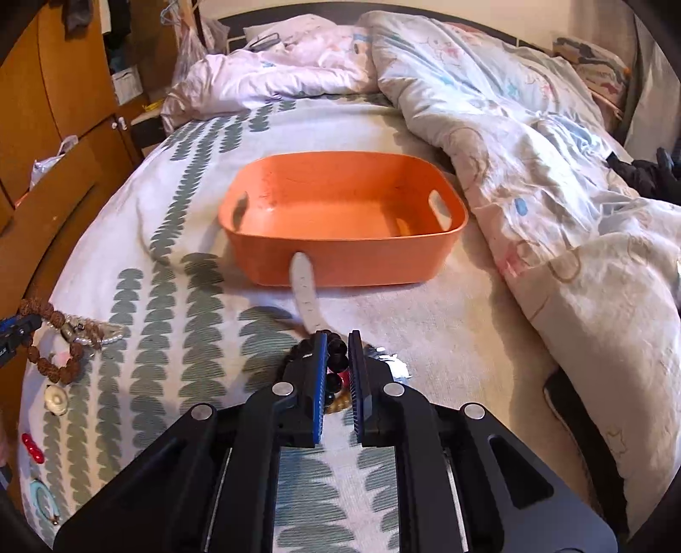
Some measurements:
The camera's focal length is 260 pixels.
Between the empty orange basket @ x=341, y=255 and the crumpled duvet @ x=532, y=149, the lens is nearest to the empty orange basket.
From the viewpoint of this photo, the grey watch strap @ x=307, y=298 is 19cm away.
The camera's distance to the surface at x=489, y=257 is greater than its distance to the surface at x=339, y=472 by 11cm.
